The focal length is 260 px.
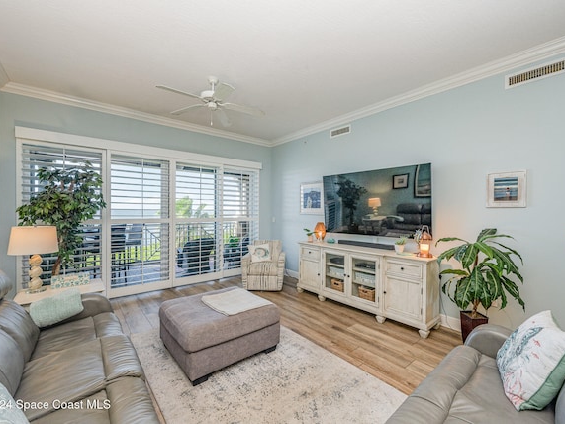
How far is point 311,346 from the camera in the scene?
8.60 feet

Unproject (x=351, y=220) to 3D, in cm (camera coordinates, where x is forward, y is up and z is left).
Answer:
(391, -13, -106)

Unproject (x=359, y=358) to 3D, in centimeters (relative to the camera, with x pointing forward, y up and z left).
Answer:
(241, -136, -73)

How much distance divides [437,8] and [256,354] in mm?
3284

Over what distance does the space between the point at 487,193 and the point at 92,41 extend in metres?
4.17

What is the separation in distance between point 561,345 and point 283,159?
4.89m

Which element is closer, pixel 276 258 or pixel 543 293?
pixel 543 293

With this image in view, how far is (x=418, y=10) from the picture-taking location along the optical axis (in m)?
1.97

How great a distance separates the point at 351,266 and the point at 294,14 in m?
2.88

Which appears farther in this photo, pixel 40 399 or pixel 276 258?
pixel 276 258

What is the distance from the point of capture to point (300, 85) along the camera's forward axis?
321 cm

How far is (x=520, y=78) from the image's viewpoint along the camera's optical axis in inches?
99.1

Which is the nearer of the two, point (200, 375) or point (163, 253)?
point (200, 375)

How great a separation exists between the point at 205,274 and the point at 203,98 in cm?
319

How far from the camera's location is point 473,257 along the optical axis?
7.62 feet

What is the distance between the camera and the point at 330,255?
3883mm

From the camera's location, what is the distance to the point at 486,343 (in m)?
1.66

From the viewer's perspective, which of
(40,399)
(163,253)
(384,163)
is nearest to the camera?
(40,399)

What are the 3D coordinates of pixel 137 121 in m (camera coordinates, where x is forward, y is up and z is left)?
(4.23, 1.44, 2.30)

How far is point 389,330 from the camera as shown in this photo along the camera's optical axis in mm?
2959

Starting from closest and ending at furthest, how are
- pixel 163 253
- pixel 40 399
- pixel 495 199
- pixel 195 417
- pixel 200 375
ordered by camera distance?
1. pixel 40 399
2. pixel 195 417
3. pixel 200 375
4. pixel 495 199
5. pixel 163 253

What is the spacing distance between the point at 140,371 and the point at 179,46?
2653 millimetres

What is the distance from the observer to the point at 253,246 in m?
4.68
